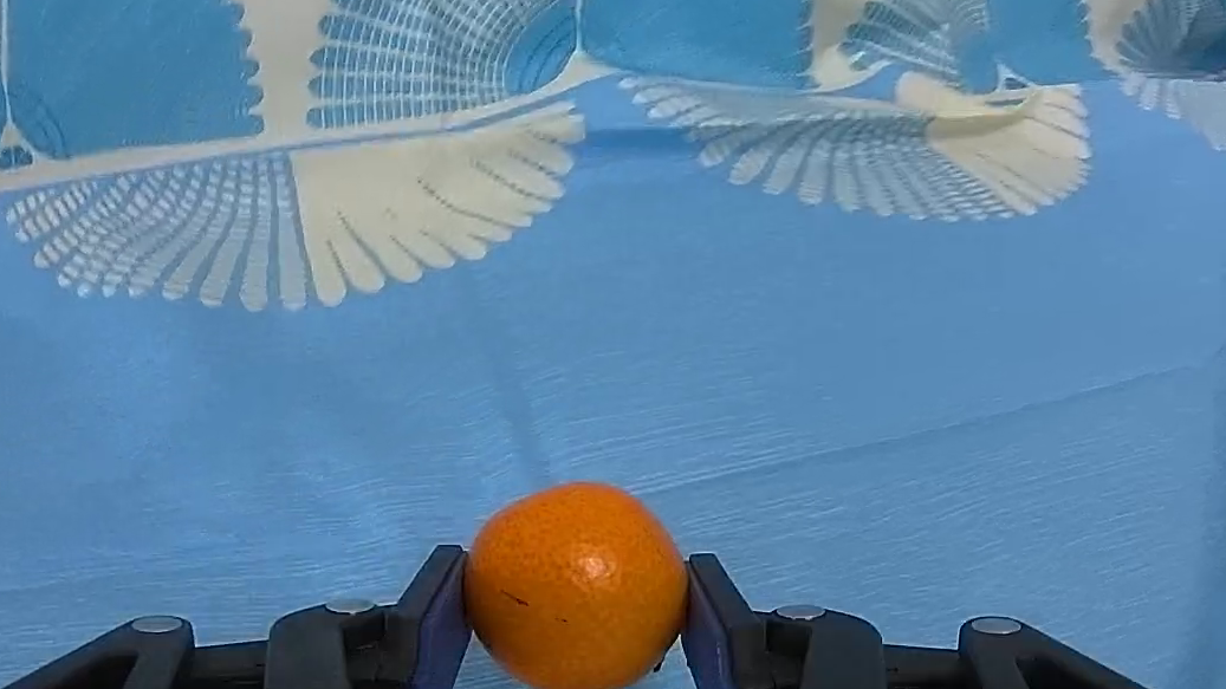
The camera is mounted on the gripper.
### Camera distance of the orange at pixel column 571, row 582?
116 mm

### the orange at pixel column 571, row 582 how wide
31 mm

